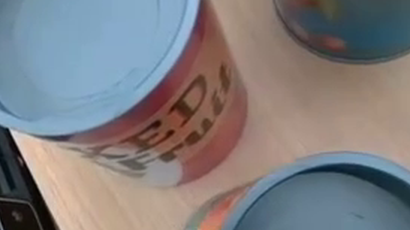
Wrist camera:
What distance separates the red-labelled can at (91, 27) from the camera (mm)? 116
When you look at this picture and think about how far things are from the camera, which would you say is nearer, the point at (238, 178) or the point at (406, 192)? point at (406, 192)
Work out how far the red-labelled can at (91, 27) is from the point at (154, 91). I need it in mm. 26
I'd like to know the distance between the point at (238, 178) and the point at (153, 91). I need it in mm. 83
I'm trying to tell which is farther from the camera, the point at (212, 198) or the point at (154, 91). point at (212, 198)
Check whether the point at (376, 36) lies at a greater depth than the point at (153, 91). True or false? True.
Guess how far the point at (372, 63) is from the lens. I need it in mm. 180
